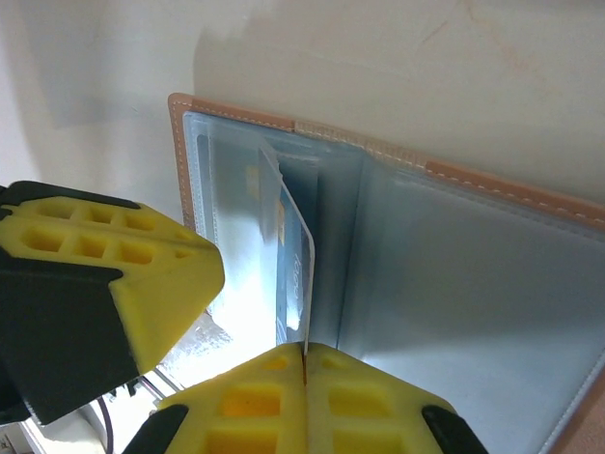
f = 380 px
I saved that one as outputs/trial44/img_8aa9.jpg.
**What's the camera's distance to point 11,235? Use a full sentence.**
Point 11,235 appears at a camera distance of 4.0 in.

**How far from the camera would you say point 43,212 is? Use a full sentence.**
By my estimate, point 43,212 is 4.7 in from the camera.

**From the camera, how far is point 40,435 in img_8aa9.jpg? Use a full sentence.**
Point 40,435 in img_8aa9.jpg appears at a camera distance of 21.5 in.

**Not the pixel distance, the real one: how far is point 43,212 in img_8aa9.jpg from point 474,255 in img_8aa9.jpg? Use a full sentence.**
The Euclidean distance from point 43,212 in img_8aa9.jpg to point 474,255 in img_8aa9.jpg measures 5.0 in.

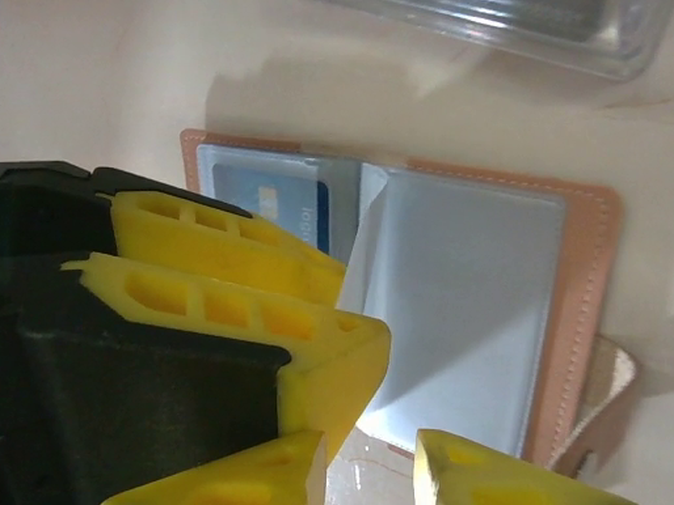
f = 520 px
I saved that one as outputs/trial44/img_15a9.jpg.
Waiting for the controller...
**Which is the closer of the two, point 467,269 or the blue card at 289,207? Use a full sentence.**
Between point 467,269 and the blue card at 289,207, the lens is nearest to point 467,269.

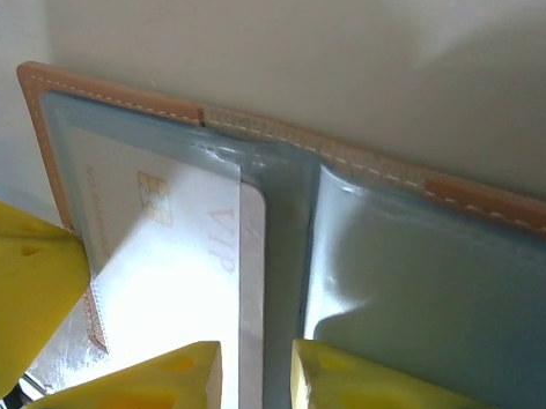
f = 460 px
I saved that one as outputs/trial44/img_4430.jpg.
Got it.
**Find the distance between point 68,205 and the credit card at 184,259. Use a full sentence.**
A straight line from point 68,205 to the credit card at 184,259 would be 1.9 in long.

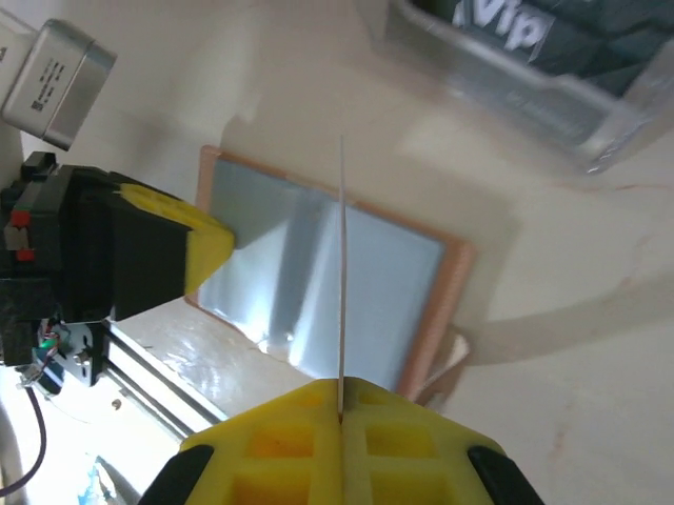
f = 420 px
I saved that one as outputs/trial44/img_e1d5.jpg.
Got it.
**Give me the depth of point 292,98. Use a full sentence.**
By my estimate, point 292,98 is 8.1 in from the camera.

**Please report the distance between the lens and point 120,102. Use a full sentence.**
From the viewpoint of this photo, point 120,102 is 10.7 in away.

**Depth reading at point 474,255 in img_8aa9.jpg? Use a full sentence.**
The distance between the lens and point 474,255 in img_8aa9.jpg is 3.7 in.

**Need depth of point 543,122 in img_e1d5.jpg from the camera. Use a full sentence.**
The range from the camera to point 543,122 in img_e1d5.jpg is 6.0 in.

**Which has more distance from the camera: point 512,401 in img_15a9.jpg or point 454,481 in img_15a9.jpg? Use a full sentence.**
Of point 454,481 in img_15a9.jpg and point 512,401 in img_15a9.jpg, the one sitting further away is point 512,401 in img_15a9.jpg.

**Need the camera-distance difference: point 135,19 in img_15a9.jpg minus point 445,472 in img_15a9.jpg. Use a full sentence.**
The distance from the camera to point 135,19 in img_15a9.jpg exceeds that to point 445,472 in img_15a9.jpg by 5.6 in.

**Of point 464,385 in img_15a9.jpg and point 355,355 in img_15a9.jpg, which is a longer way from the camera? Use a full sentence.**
Depth comparison of point 464,385 in img_15a9.jpg and point 355,355 in img_15a9.jpg: the farther is point 464,385 in img_15a9.jpg.

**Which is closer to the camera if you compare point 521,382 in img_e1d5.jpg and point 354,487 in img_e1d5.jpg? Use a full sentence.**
Comparing how far point 521,382 in img_e1d5.jpg and point 354,487 in img_e1d5.jpg are from the camera, the nearer is point 354,487 in img_e1d5.jpg.

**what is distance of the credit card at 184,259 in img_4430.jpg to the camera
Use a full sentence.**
The camera sees the credit card at 184,259 in img_4430.jpg at a depth of 4.0 in.

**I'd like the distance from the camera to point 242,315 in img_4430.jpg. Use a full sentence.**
From where the picture was taken, point 242,315 in img_4430.jpg is about 3.9 in away.

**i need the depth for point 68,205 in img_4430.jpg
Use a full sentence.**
From where the picture was taken, point 68,205 in img_4430.jpg is about 5.0 in away.

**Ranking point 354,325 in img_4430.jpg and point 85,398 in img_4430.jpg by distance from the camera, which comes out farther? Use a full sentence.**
Comparing how far point 354,325 in img_4430.jpg and point 85,398 in img_4430.jpg are from the camera, the farther is point 354,325 in img_4430.jpg.

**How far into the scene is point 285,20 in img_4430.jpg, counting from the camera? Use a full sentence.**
Point 285,20 in img_4430.jpg appears at a camera distance of 2.8 in.

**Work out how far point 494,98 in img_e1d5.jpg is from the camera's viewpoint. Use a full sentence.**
From the lens, point 494,98 in img_e1d5.jpg is about 6.3 in away.

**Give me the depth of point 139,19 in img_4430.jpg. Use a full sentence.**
The image puts point 139,19 in img_4430.jpg at a depth of 3.5 in.

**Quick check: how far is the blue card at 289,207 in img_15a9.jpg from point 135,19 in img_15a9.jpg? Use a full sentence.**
The blue card at 289,207 in img_15a9.jpg and point 135,19 in img_15a9.jpg are 4.3 in apart.

